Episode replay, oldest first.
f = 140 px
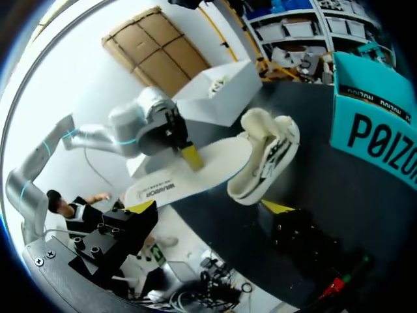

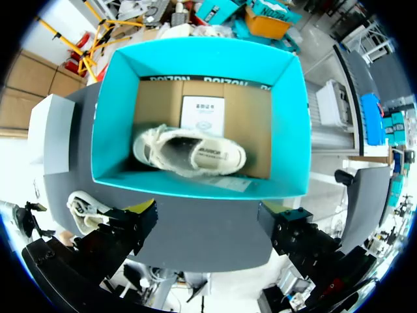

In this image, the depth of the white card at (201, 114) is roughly 345 millimeters.
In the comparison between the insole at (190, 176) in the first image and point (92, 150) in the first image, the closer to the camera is the insole at (190, 176) in the first image.
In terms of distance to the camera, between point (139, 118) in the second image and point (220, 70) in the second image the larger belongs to point (139, 118) in the second image.
